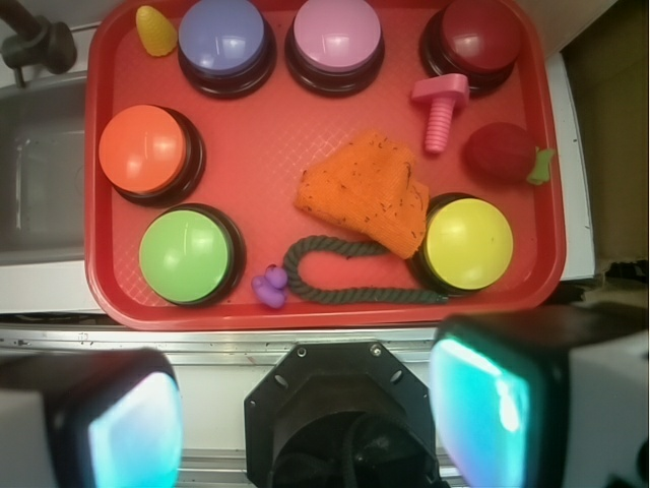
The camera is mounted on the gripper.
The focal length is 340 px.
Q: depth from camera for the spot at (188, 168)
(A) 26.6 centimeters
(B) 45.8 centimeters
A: (A) 26.6 centimeters
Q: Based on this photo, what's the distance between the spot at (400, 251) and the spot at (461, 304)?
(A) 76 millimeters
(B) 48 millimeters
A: (A) 76 millimeters
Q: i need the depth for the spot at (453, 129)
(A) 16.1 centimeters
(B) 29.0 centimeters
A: (B) 29.0 centimeters
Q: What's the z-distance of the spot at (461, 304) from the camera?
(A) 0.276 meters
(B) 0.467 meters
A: (A) 0.276 meters
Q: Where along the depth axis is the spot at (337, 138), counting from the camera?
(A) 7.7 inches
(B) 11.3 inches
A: (B) 11.3 inches
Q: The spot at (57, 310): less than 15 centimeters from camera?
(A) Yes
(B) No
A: (B) No
